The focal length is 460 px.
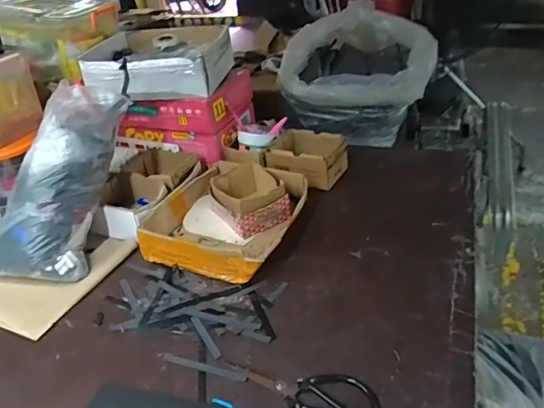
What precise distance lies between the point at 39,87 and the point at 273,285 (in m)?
0.877

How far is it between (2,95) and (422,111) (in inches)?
54.32

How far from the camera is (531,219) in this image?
7.757 feet

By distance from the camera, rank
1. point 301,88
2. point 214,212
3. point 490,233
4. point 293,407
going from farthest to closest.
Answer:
point 490,233
point 301,88
point 214,212
point 293,407

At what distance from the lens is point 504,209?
4.698 ft

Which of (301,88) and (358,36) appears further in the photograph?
(358,36)

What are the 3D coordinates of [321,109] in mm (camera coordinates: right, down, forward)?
(139, -264, 1304)

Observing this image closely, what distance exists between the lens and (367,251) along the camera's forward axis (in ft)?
2.891

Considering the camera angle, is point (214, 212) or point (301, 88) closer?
point (214, 212)

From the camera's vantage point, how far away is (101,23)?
1248 millimetres

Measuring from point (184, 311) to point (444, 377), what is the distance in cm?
42.1

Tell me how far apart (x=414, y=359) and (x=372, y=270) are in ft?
0.644

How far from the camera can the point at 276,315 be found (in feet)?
2.519

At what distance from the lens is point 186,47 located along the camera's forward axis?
1158mm

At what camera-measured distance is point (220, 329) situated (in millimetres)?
755

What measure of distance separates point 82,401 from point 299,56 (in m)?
1.110

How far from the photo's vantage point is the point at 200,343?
0.734 meters

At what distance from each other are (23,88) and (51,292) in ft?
1.682

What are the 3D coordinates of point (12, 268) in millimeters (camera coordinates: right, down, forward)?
(-487, 121, 870)

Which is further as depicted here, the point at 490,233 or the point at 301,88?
the point at 490,233

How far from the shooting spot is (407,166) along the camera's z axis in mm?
1255

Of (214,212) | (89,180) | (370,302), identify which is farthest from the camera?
(214,212)

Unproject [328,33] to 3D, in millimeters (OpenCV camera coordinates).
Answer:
(186, -561, 1526)
